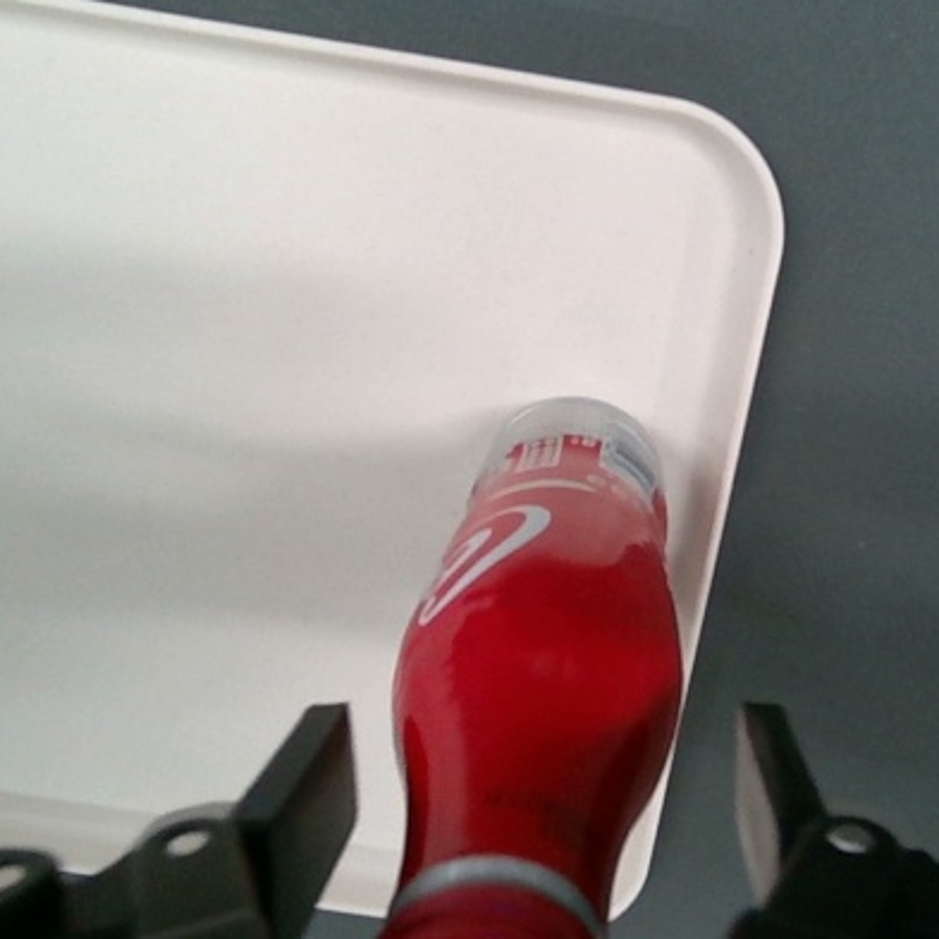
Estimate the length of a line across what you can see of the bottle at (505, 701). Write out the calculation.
True span ≈ 4.4 cm
Opposite edges: (394, 689), (674, 720)
Span in pixels = √((674 − 394)² + (720 − 689)²) = 282 px
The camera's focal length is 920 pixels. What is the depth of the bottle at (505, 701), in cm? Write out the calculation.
Depth = focal length × true span / span in pixels = 920 × 4.4 / 282 = 14.4 cm
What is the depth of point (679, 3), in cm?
23.5
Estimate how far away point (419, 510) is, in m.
0.274
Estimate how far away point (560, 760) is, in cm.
12.2
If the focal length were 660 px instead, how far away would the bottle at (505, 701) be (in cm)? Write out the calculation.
Depth = focal length × true span / span in pixels = 660 × 4.4 / 282 = 10.3 cm
